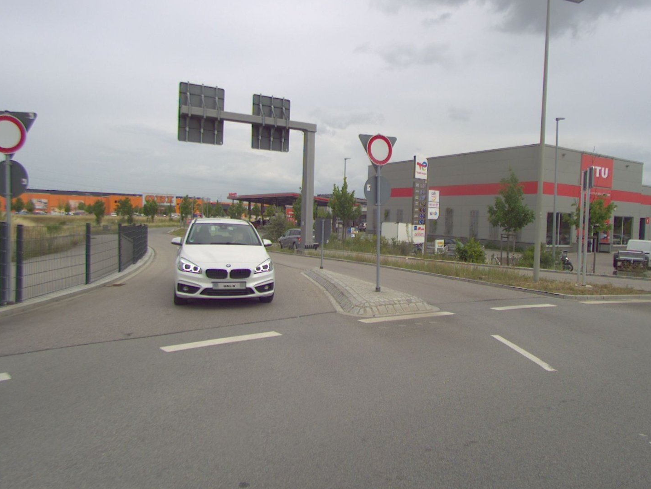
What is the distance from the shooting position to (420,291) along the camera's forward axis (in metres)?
10.4

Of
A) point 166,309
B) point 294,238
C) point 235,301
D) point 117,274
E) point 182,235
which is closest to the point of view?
point 166,309

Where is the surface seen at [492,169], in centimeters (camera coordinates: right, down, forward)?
(1562, -673, 4144)

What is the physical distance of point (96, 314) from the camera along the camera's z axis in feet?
22.7

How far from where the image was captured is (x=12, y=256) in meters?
16.8

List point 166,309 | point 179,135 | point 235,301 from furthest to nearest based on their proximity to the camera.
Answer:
point 179,135
point 235,301
point 166,309

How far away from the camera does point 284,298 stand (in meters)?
8.81

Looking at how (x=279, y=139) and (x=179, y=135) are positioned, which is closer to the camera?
(x=179, y=135)

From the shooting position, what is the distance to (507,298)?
31.0 ft

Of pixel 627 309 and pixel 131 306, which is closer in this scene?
pixel 131 306

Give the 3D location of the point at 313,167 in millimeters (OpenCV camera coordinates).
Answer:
(-651, -4405, 26572)

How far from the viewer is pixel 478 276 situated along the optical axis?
13.4 metres

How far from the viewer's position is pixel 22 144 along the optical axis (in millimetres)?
7597

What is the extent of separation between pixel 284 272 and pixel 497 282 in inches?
246

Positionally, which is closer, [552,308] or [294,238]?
[552,308]

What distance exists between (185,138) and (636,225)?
45.1 metres

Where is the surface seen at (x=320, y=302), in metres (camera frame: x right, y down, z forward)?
(-0.08, 1.03, 8.41)

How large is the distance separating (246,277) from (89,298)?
292 cm

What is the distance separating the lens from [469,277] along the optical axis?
1335 cm

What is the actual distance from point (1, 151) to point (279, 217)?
1493 inches

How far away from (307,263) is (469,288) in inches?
332

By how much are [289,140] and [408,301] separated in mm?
20145

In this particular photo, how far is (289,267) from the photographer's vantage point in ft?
51.8
